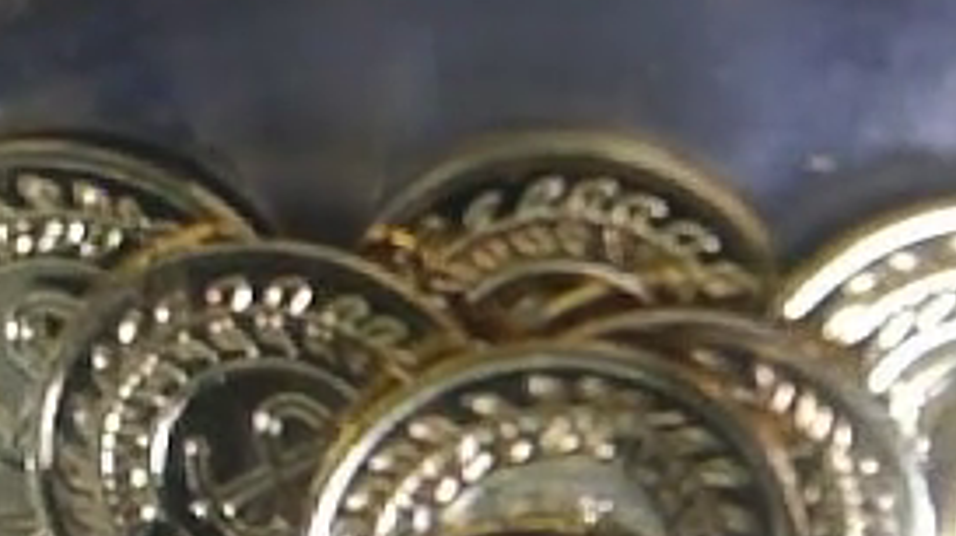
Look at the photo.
check: width of the gold coin at column 537, row 232 < 30 millimeters?
Answer:
Yes
How big is the gold coin at column 537, row 232 along its longest side? Give it in mm.
Answer:
I'd put the gold coin at column 537, row 232 at 24 millimeters.
Estimate the distance from the camera to the gold coin at column 537, row 232. Give it in mm.
Answer:
Looks like 110 millimeters.
